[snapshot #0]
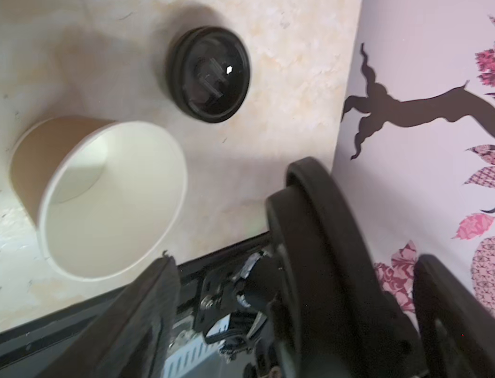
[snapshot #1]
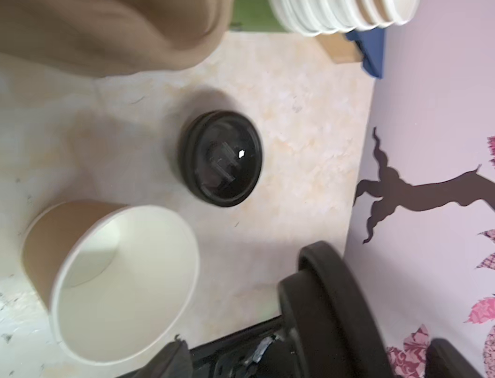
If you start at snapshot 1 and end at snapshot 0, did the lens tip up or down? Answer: down
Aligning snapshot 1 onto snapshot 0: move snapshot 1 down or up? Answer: up
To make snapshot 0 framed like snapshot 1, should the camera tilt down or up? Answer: up
